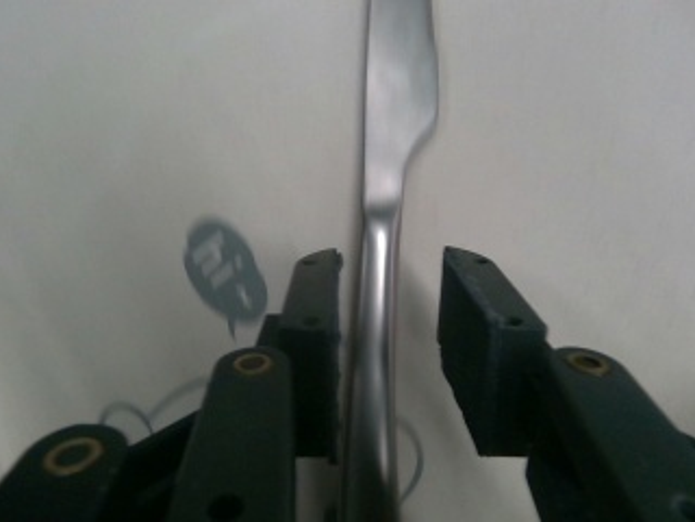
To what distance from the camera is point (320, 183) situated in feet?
0.436

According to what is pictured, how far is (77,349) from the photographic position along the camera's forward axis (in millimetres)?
127

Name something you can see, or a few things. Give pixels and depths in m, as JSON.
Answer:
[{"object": "knife", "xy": [381, 249], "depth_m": 0.127}]

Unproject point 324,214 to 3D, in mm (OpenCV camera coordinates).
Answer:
(-6, -13, 131)

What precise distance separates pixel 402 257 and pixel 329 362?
5.9 centimetres

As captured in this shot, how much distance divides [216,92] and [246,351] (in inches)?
3.74

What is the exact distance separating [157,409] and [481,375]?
0.088 metres

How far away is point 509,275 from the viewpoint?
0.126 meters

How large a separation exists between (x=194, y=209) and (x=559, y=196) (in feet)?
0.332

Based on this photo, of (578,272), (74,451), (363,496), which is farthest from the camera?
(578,272)

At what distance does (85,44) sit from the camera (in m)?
0.144

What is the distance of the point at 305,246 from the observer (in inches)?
5.11

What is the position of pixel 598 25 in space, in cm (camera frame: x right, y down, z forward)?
(7.4, -6.9, 13.8)

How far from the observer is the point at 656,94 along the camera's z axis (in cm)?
13.3

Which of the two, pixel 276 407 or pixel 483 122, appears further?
pixel 483 122

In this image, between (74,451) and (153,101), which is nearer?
(74,451)

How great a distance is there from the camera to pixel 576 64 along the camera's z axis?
5.35 inches

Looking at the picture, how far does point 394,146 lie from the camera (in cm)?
13.4
